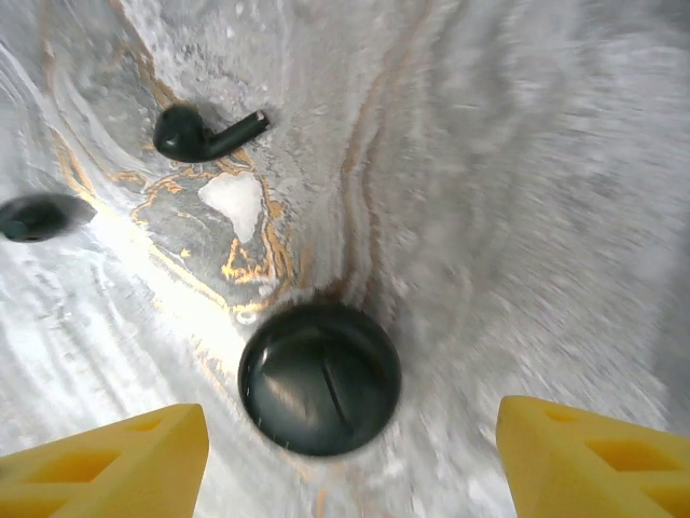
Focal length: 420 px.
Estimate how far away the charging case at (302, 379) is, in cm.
12.4
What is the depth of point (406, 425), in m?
0.142
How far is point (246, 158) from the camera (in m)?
0.127
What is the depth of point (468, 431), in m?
0.141
